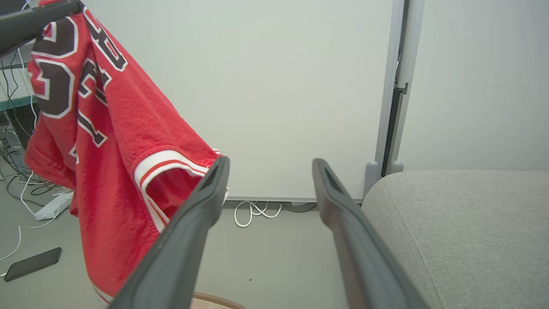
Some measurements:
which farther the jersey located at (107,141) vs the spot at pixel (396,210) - the spot at pixel (396,210)
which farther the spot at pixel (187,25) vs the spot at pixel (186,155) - the spot at pixel (187,25)
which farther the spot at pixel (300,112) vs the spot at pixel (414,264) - the spot at pixel (300,112)
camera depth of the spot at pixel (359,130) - 690 mm
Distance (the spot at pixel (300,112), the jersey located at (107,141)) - 579 mm
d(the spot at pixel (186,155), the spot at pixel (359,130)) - 625 mm
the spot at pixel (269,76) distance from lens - 659 mm
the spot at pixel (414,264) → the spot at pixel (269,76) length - 586 mm
